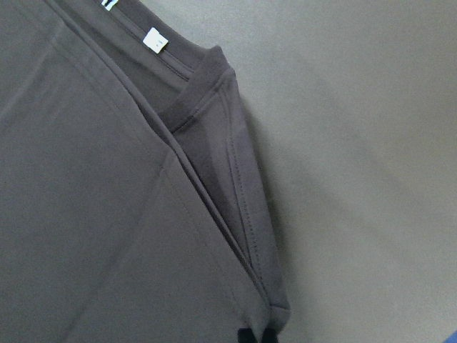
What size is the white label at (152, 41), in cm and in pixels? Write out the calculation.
Real size ≈ 1.3 cm
Edge pixels: (148, 47), (160, 34)
Size in pixels = √((160 - 148)² + (47 - 34)²) = 18 px
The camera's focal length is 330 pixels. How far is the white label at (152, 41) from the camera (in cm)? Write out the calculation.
Distance = focal length · real size / size in pixels = 330 · 1.3 / 18 = 23.8 cm
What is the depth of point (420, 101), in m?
0.216
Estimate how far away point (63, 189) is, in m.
0.252
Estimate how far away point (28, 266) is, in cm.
25.3
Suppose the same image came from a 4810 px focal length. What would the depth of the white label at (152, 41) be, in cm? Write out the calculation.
Distance = focal length · real size / size in pixels = 4810 · 1.3 / 18 = 347.4 cm
